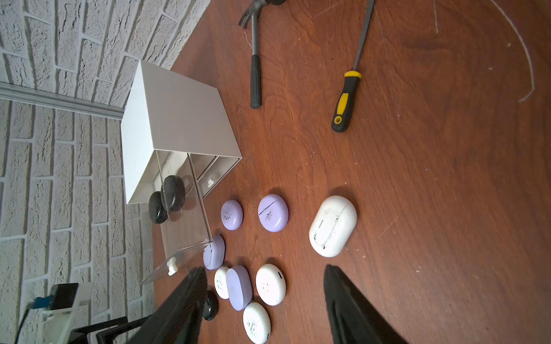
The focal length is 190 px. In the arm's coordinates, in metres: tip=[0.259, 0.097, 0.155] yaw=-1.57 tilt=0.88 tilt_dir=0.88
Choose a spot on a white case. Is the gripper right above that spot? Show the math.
White case: at (332, 227)
Going straight down, the gripper lands at: (362, 227)
Offset right in the image: about -0.023 m
Offset up in the image: about 0.000 m
Image right, in the arm's axes = (cos(yaw), sin(yaw)) = (cos(-1.57), sin(-1.57)) = (0.001, -1.000)
Image up, in the arm's axes = (-sin(yaw), cos(yaw)) = (1.000, 0.001)
Move = offset right * image right + offset up * image up = -0.023 * (0.001, -1.000) + 0.000 * (1.000, 0.001) = (0.000, 0.023) m
Target = tip + move = (0.259, 0.097) + (0.000, 0.023) = (0.259, 0.120) m
Distance to move = sqrt(0.000^2 + 0.023^2) = 0.023 m
Lined up (within 0.02 m)? 0.023 >= 0.02, so no
